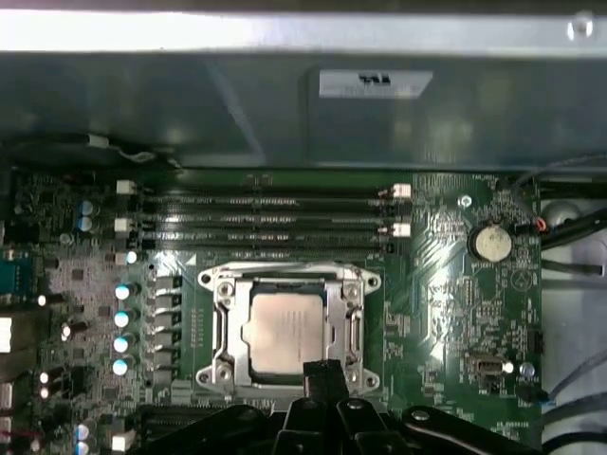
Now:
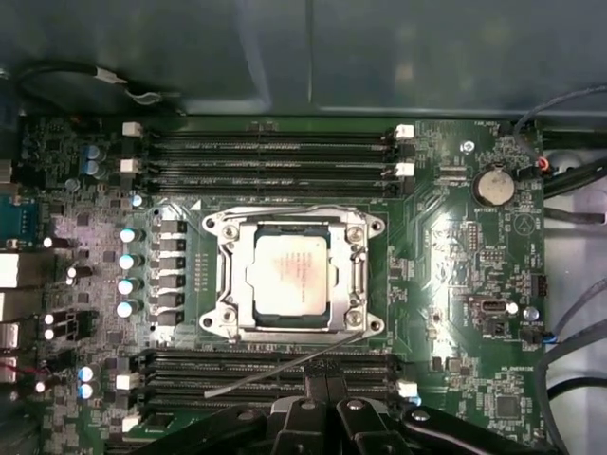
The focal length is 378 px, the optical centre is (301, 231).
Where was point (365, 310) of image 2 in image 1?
[361, 367]
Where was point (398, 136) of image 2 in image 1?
[395, 194]
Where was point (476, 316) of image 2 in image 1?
[472, 372]
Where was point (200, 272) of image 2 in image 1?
[196, 328]
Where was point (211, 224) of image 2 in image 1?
[207, 279]
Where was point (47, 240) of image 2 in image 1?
[42, 298]
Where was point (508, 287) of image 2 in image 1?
[504, 343]
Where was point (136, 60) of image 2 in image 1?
[128, 130]
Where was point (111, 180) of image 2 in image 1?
[105, 234]
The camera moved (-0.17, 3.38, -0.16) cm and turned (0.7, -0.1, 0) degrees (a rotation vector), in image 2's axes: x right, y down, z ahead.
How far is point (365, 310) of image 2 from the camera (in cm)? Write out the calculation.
In image 1: (361, 367)
Lens distortion: small
Without the rotation = (361, 367) rotated by (-0.7, 0.1, 0) degrees = (362, 372)
Disparity in y = 372 - 310 = 62 px
Pixels from centre = 372 - 231 = 141 px
Depth = (focal length · move down - pixels from centre · move ahead) / disparity = (378 · 3.38 - 141 · (-0.16)) / 62 = (1277.64 - (-22.56)) / 62 = 1300.2 / 62 = 21.0 cm
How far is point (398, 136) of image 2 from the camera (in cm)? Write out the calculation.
In image 1: (395, 194)
Lens distortion: small
Without the rotation = (395, 194) rotated by (-0.7, 0.1, 0) degrees = (396, 199)
Disparity in y = 199 - 136 = 63 px
Pixels from centre = 199 - 231 = -32 px
Depth = (focal length · move down - pixels from centre · move ahead) / disparity = (378 · 3.38 - (-32) · (-0.16)) / 63 = (1277.64 - 5.12) / 63 = 1272.52 / 63 = 20.2 cm
